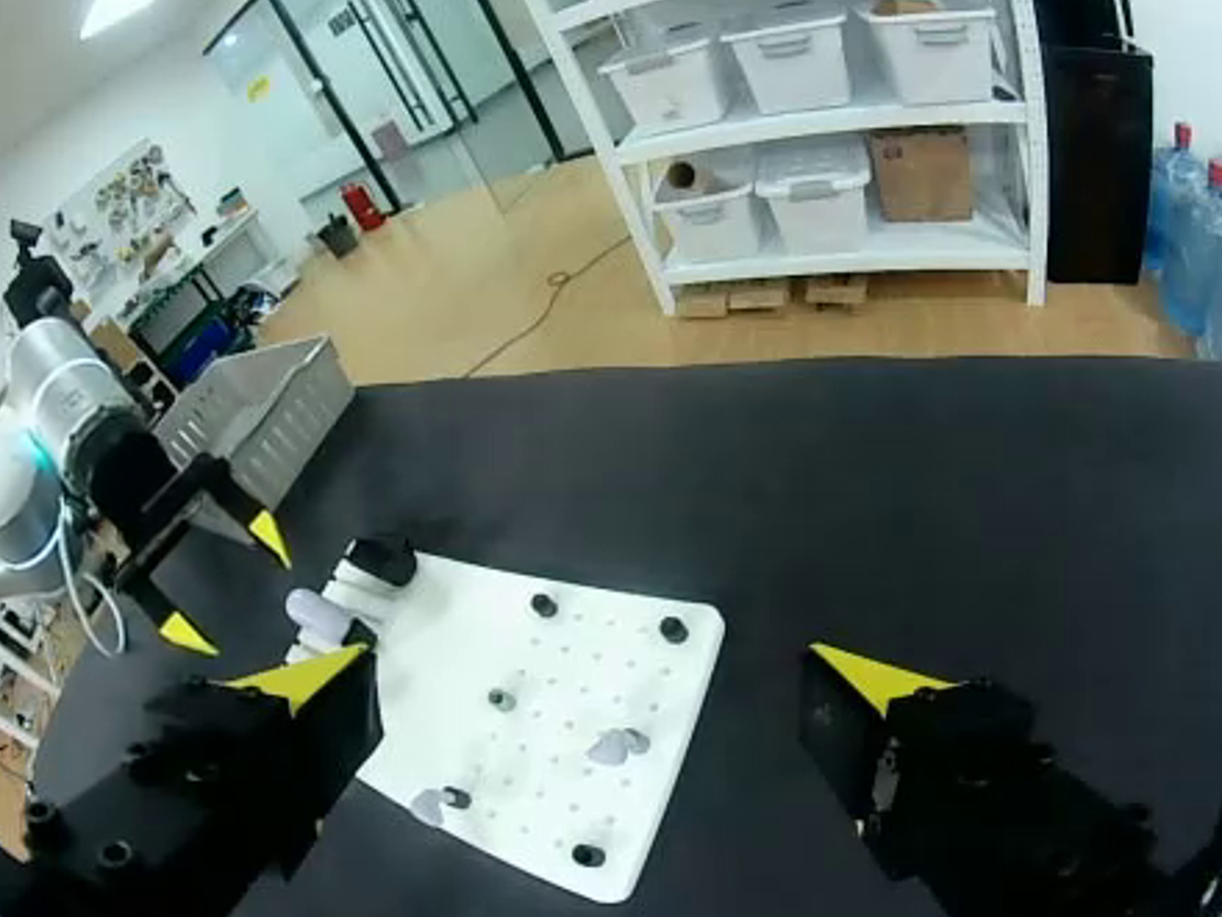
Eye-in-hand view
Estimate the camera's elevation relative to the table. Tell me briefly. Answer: It's 27.3 cm up.
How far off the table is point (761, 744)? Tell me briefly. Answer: It's 0.0 cm up.
